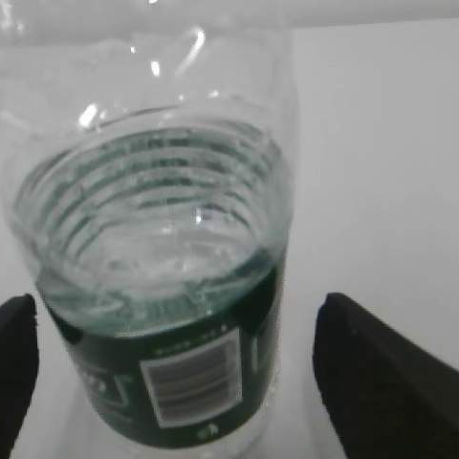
Input: How far in front of the end effector tip, along its axis, is the bottle at (138, 120), in centimeters? Round it.
Output: 19 centimetres.
Input: I need to line up with the bottle at (138, 120). How far sideways, in centimeters? Round it.
Output: 2 centimetres left.
Input: i need the depth for the green label at (178, 387)
(in centimeters) Round it.
Output: 10 centimetres.
